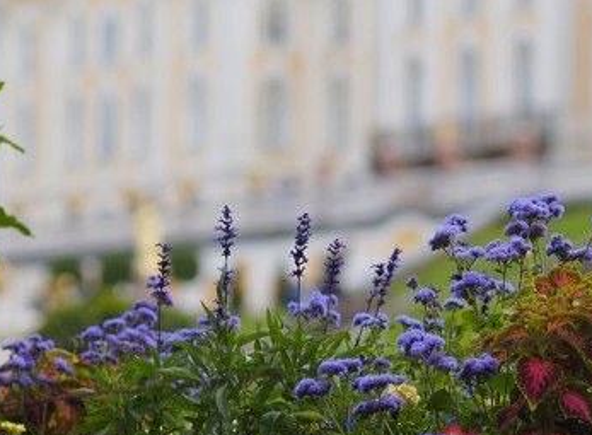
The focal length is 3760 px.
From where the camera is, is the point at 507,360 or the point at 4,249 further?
the point at 4,249

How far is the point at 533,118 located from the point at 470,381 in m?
58.2

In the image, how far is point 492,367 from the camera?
406 inches

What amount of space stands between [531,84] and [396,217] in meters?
15.2

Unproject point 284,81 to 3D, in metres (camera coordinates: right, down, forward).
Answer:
(-0.25, -2.86, 78.63)

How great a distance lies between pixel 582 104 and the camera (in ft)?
225

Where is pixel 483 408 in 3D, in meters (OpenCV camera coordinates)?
(0.53, 0.54, 10.69)

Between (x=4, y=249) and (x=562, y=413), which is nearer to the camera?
(x=562, y=413)

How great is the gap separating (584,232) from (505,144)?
89.9 feet

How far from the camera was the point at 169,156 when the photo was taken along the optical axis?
260ft

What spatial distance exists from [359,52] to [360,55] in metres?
0.08

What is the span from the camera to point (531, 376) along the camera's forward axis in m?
10.3

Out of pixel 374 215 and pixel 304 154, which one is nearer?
pixel 374 215

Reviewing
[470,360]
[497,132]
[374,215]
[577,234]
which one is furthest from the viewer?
[497,132]

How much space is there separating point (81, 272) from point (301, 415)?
5108 centimetres

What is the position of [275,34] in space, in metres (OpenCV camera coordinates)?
(-0.43, -3.81, 78.51)

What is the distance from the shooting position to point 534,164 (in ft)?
183

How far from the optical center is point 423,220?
5410 cm

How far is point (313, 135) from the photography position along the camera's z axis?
77509 mm

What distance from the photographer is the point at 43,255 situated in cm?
6712

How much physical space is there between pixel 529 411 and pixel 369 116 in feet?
215

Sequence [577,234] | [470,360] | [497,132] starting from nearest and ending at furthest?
[470,360] < [577,234] < [497,132]

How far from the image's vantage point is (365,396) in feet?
36.4
